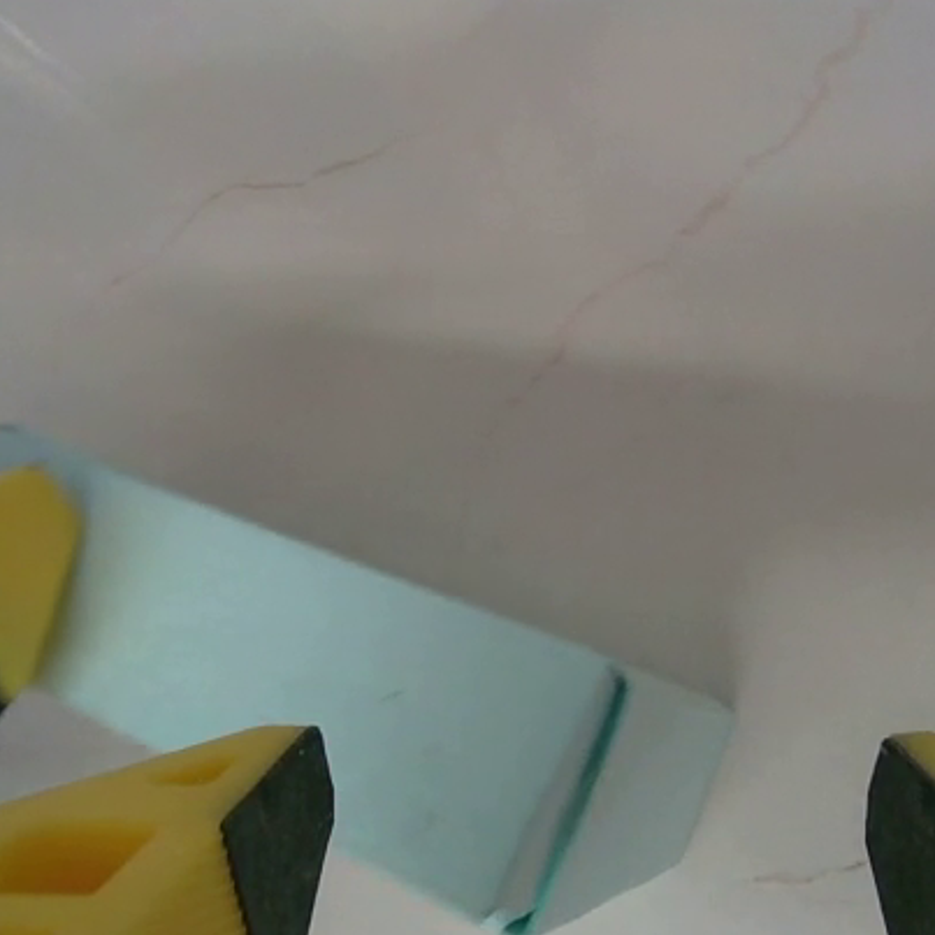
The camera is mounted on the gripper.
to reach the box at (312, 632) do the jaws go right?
no
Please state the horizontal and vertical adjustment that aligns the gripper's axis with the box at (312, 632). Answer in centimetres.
left by 4.7, down by 2.2
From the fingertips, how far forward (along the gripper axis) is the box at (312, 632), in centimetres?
5.0
